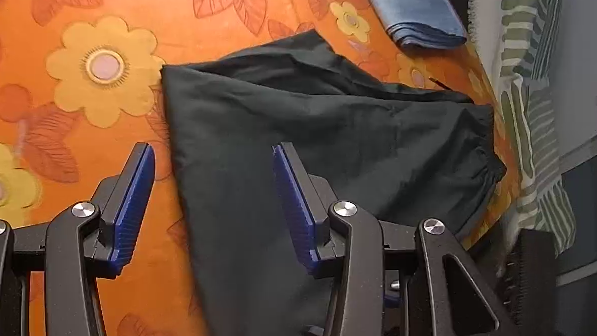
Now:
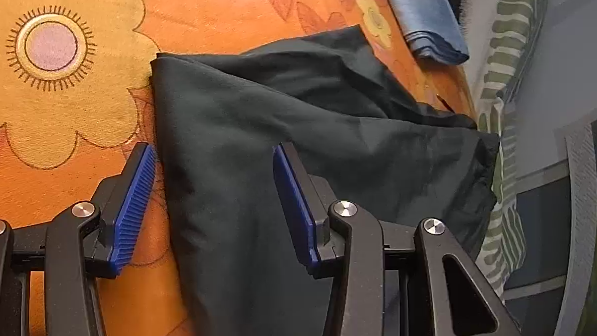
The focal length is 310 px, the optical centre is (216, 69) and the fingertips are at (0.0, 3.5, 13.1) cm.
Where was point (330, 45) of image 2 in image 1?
[287, 46]
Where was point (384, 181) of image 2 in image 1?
[337, 140]
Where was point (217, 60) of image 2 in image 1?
[200, 65]
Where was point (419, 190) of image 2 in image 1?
[386, 152]
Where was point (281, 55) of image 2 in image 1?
[242, 57]
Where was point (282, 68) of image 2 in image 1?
[242, 66]
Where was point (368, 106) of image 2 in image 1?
[323, 87]
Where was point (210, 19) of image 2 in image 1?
[199, 42]
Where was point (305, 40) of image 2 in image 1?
[266, 45]
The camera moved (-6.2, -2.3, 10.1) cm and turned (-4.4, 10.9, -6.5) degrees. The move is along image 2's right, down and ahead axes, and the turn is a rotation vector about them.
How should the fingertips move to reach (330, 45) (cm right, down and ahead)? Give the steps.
In image 1: (287, 46)
Lens distortion: small
Corrected for the turn = (287, 46) rotated by (4.4, -10.9, 6.5) degrees = (231, 28)
Shift in x = 231 - 330 = -99 px
Pixels from centre = 231 - 216 = 15 px
Depth = (focal length * move right - pixels from centre * move ahead) / shift = (310 * (-6.2) - 15 * 10.1) / (-99) = (-1922 - 151.5) / (-99) = -2073.5 / (-99) = 20.9 cm
Right of the camera: about 8.1 cm
Down from the camera: about -1.7 cm
Offset = (right, down, depth) - fingertips = (8.1, -1.7, 20.9) - (0.0, 3.5, 13.1) = (8.1, -5.2, 7.8) cm
Between the fingers? no
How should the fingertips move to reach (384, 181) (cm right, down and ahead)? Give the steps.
In image 1: (337, 140)
Lens distortion: too large to triangulate
Depth by eye: about 18.1 cm
Right of the camera: about 11.6 cm
Down from the camera: about 7.7 cm
Offset = (right, down, depth) - fingertips = (11.6, 7.7, 18.1) - (0.0, 3.5, 13.1) = (11.6, 4.2, 5.0) cm
Between the fingers? no
